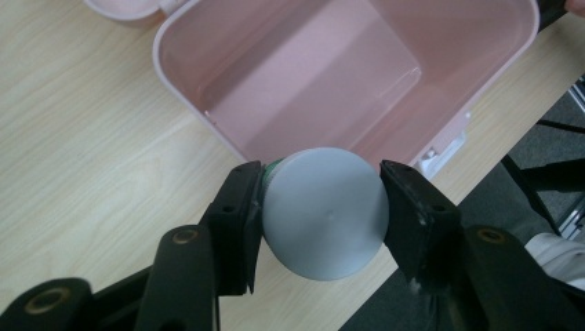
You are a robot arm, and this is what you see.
1. So how far away from us is the grey-capped container at 324,211 in this picture?
It's about 0.078 m away.
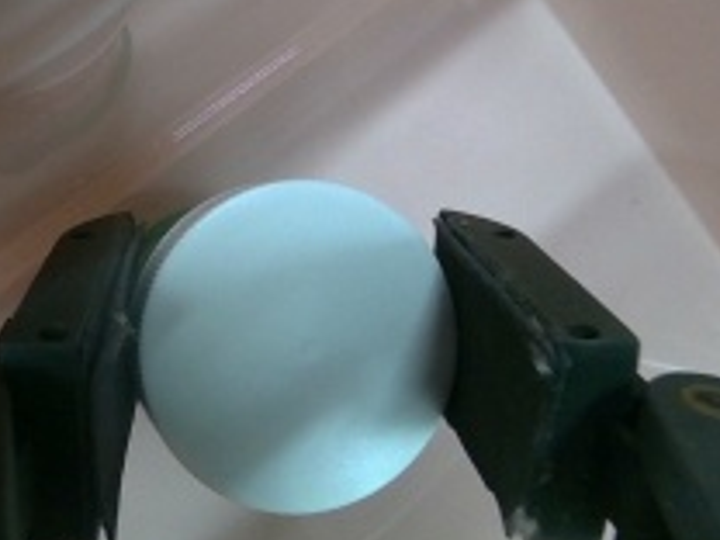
2. So how far away from us is the small round white disc at 289,344 in this picture?
It's about 0.077 m away.
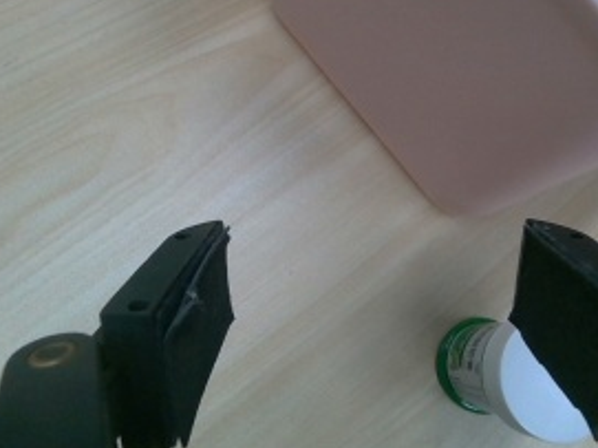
3. So how far away from us is the jar at 504,380 in this picture?
It's about 0.146 m away.
